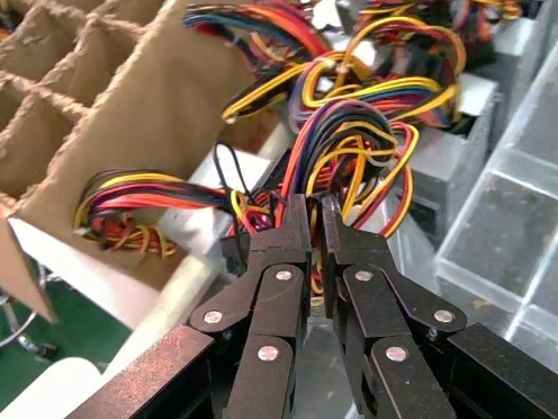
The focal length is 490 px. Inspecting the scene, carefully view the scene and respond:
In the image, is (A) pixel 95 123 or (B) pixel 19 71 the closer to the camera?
(A) pixel 95 123

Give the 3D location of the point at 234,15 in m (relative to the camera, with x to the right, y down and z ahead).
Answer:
(-0.032, -0.140, 0.353)

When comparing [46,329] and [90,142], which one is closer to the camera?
[90,142]

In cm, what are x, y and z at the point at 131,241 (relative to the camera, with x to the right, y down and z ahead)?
(-12.9, 2.8, 42.8)

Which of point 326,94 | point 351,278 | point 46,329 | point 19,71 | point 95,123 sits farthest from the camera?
point 46,329

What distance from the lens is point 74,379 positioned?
1.08 meters

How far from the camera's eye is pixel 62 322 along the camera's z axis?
4.859 ft

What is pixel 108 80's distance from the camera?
1.613 feet

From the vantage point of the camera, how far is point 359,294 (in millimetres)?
109

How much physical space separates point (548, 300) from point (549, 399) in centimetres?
39.4

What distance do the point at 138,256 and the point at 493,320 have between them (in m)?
0.33

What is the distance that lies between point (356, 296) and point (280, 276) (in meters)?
0.02

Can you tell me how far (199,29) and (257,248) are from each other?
319 millimetres

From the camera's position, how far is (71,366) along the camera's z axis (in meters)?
1.09

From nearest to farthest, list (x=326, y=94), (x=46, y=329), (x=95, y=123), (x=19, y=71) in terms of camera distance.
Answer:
1. (x=326, y=94)
2. (x=95, y=123)
3. (x=19, y=71)
4. (x=46, y=329)

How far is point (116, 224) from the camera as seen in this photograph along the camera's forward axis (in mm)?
414

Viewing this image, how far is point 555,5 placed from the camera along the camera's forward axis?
1.345 feet

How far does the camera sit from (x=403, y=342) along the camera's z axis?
92 mm

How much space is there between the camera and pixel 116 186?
13.94 inches

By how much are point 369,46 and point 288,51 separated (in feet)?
0.19

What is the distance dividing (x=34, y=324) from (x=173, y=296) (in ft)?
4.19

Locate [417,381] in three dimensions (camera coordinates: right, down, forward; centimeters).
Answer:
(2.4, 2.9, 8.3)

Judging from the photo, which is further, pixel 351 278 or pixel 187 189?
pixel 187 189
